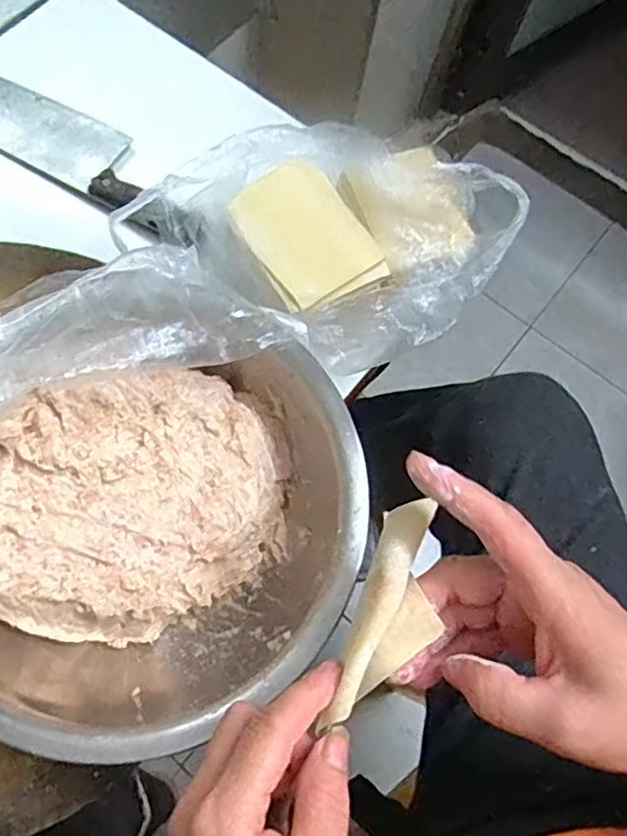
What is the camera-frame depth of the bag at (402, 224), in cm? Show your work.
Edge pixels: (183, 163), (453, 321)
Real span across the view ~ 24.0 cm
Span in pixels = sqrt((453 - 183)**2 + (321 - 163)**2) = 313 px
Focal length ~ 630 px
Distance from the camera = focal length * real span / span in pixels = 630 * 24.0 / 313 = 48.3 cm
